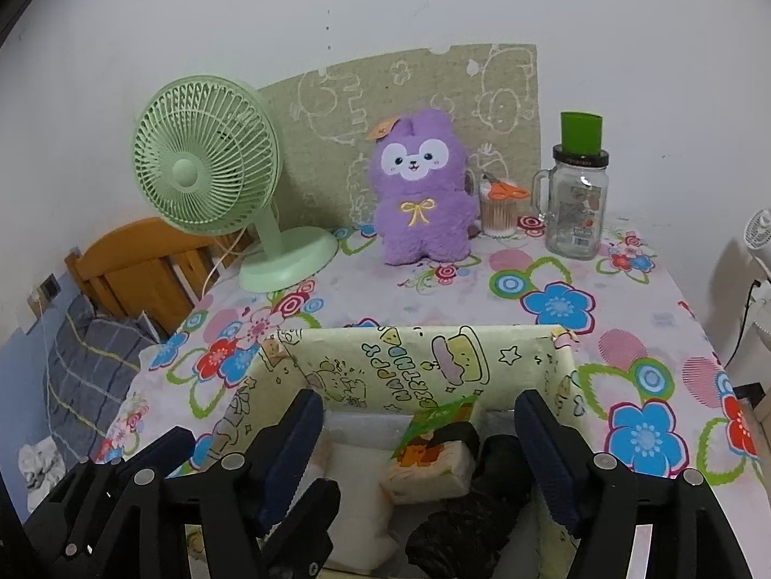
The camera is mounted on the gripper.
How far would I have to move to get from the green desk fan at (207, 172) to the purple plush bunny at (421, 188) in a straight line?
[a] 18.6in
[b] 10.3in
[c] 3.1in
[d] 5.7in
b

Looking at the picture, what's the actual width of the purple plush bunny?
[a] 17.3in
[b] 5.2in
[c] 9.5in
b

checking depth order, the purple plush bunny or the green desk fan nearer the camera?
[a] the green desk fan
[b] the purple plush bunny
a

